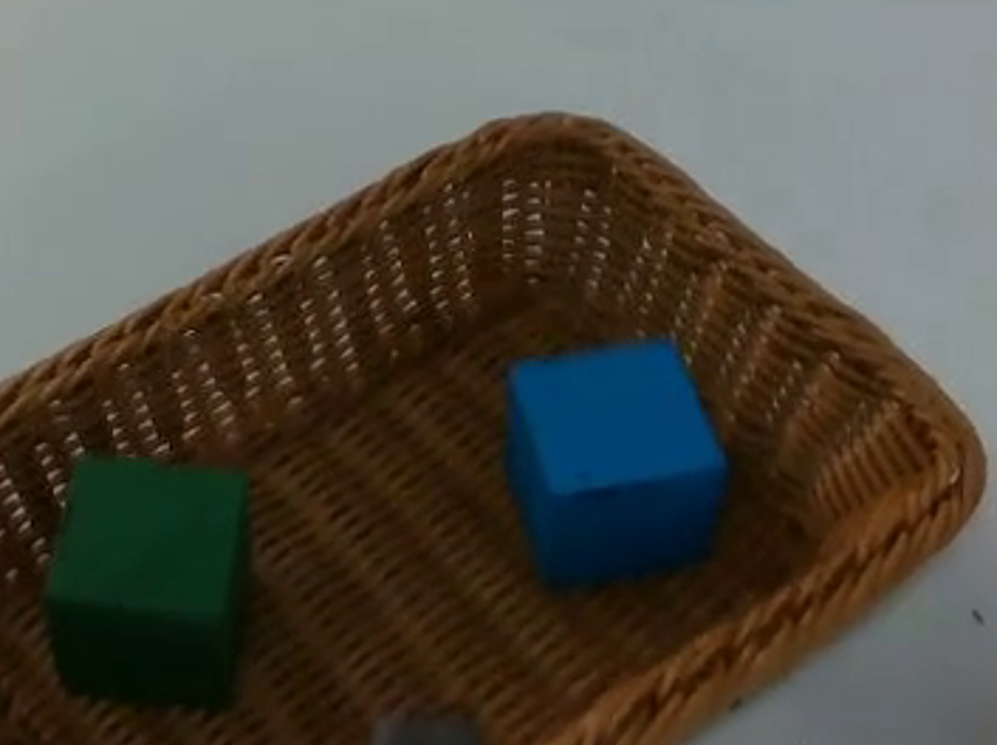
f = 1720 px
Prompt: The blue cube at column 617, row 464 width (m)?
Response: 0.065 meters

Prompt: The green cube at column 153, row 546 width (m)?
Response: 0.053 meters

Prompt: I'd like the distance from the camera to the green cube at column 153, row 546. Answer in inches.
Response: 18.3 inches

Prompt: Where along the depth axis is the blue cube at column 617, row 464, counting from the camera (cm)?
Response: 48.0 centimeters

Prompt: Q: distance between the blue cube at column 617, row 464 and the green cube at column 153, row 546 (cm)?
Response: 13.1 centimeters

